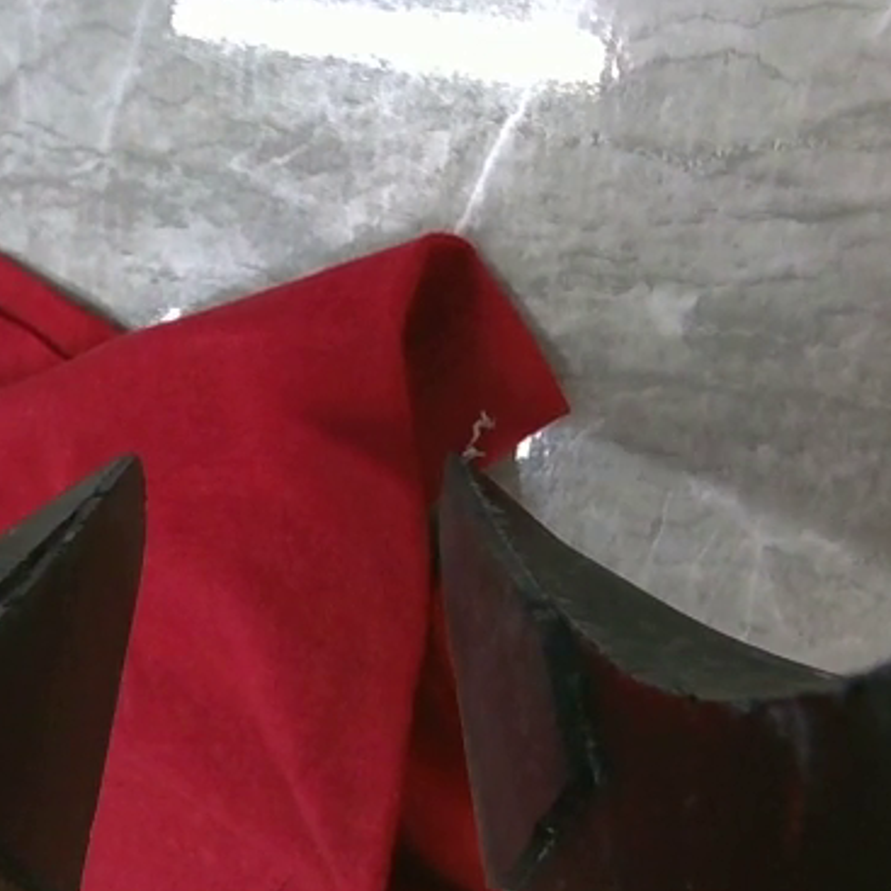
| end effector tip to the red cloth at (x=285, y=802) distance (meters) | 0.072 |
